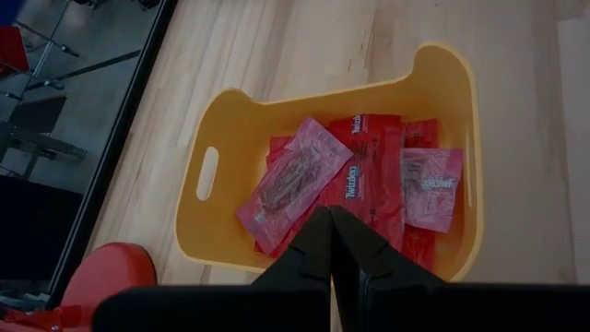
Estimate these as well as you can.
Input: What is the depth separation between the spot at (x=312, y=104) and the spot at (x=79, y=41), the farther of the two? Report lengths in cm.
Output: 307.0
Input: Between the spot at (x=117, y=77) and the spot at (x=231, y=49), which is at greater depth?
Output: spot at (x=117, y=77)
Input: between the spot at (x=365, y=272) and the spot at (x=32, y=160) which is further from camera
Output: spot at (x=32, y=160)
